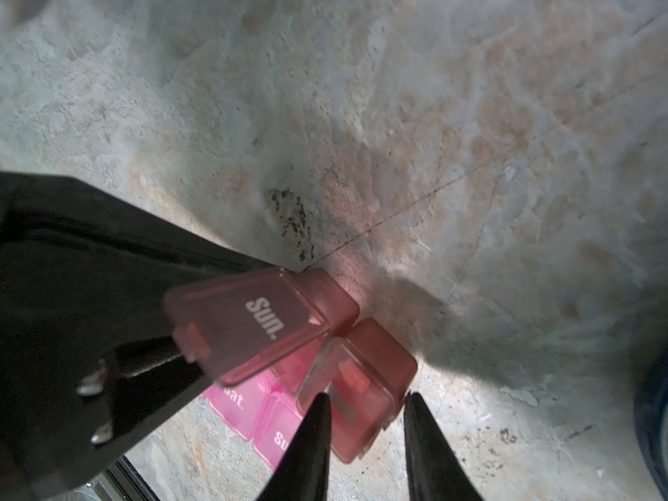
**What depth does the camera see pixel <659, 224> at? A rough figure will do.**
Pixel <659, 224> sits about 7 cm away.

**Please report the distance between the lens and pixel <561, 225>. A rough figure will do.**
It's roughly 8 cm from the lens.

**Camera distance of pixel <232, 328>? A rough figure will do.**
Pixel <232, 328> sits about 8 cm away.

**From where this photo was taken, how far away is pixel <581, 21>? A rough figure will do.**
Pixel <581, 21> sits about 6 cm away.

